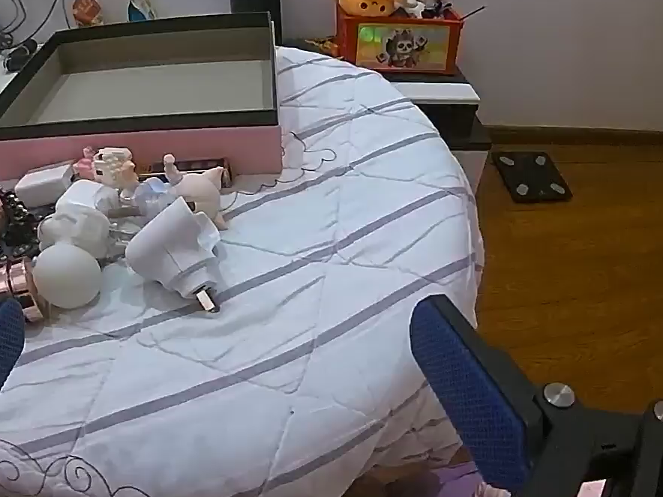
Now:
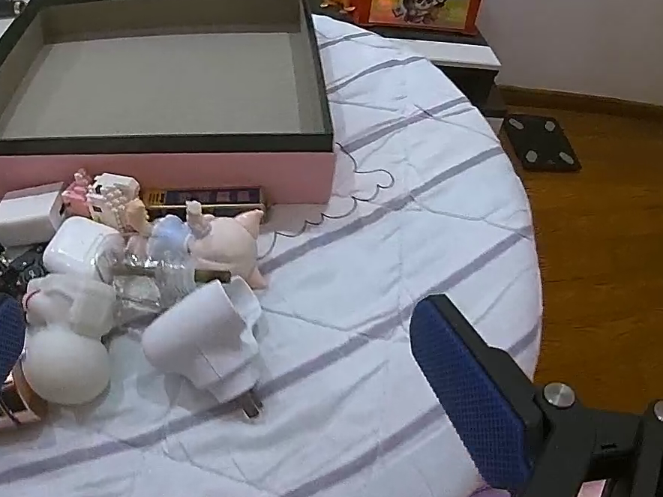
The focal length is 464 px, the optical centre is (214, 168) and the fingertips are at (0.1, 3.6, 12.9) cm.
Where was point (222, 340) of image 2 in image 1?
[183, 240]
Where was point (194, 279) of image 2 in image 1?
[166, 204]
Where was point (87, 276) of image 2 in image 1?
[88, 208]
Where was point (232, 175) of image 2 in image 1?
[204, 148]
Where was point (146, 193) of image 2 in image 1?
[137, 164]
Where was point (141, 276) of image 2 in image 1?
[130, 216]
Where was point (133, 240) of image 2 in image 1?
[124, 191]
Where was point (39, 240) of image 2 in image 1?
[52, 201]
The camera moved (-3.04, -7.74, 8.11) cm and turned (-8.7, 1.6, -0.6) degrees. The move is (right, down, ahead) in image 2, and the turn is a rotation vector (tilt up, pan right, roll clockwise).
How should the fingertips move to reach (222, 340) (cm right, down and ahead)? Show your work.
Match in image 1: (183, 240)
Lens distortion: small
With the camera's turn undone = (183, 240) rotated by (8.7, -1.6, 0.6) degrees = (170, 169)
Parallax in y = 169 − 340 = -171 px
Pixels from centre = 169 − 168 = 1 px
Depth = (focal length × move down − pixels from centre × move ahead) ÷ parallax = (464 × (-7.74) − 1 × 8.11) ÷ (-171) = (-3591.36 − 8.11) ÷ (-171) = -3599.47 ÷ (-171) = 21.0 cm
Right of the camera ≈ 0.4 cm
Down from the camera ≈ 8.2 cm
Offset = (right, down, depth) − fingertips = (0.4, 8.2, 21.0) − (0.1, 3.6, 12.9) = (0.3, 4.6, 8.1) cm
Between the fingers? no
